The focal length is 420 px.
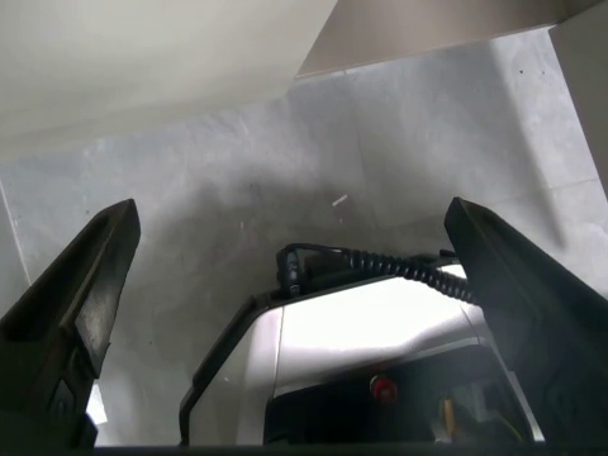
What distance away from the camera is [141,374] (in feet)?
2.101

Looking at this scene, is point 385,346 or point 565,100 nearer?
point 385,346

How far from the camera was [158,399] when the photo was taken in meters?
0.649

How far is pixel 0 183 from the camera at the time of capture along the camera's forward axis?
0.552 metres

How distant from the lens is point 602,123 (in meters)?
0.581

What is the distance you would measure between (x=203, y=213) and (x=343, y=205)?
0.221 meters

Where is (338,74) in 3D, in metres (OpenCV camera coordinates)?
(0.051, -0.235, 0.644)

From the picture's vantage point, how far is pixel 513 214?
2.380ft

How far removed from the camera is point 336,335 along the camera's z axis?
0.436m

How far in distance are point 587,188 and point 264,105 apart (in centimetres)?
56.2

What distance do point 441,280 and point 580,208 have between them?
45.6 cm

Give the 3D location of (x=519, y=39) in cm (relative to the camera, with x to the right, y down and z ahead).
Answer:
(34.4, -30.2, 70.1)

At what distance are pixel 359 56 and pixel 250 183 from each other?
0.236 meters

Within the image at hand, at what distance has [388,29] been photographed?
53.1 centimetres

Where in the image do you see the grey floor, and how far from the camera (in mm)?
[240, 165], 628 mm

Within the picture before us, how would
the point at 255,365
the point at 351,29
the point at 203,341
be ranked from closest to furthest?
the point at 255,365, the point at 351,29, the point at 203,341

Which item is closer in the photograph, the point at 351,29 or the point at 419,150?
the point at 351,29

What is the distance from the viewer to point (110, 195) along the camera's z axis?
0.593m
